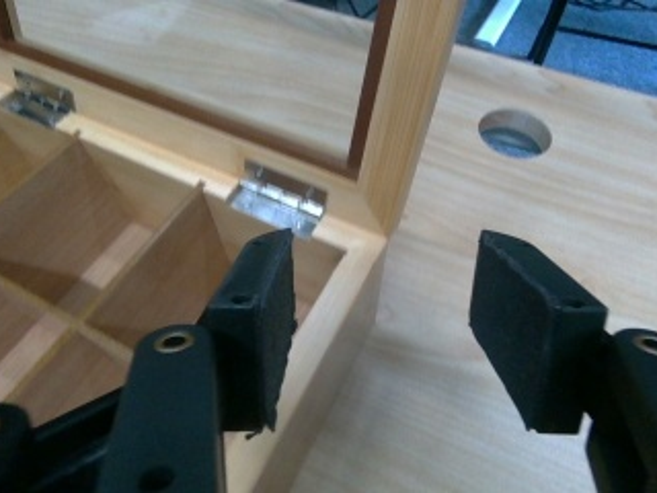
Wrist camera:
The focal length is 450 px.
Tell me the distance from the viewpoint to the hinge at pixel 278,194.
181 mm
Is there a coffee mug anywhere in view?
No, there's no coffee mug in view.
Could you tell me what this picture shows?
Two black gripper fingers reach over the edge of an open, divided wooden box that sits on a light wood surface with a round hole in it.
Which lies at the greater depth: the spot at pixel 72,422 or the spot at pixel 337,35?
The spot at pixel 337,35
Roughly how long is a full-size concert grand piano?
A full-size concert grand piano is about 2.7 metres, or 9 feet, long.
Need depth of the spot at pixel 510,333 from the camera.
85 mm
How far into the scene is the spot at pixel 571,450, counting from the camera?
192 mm
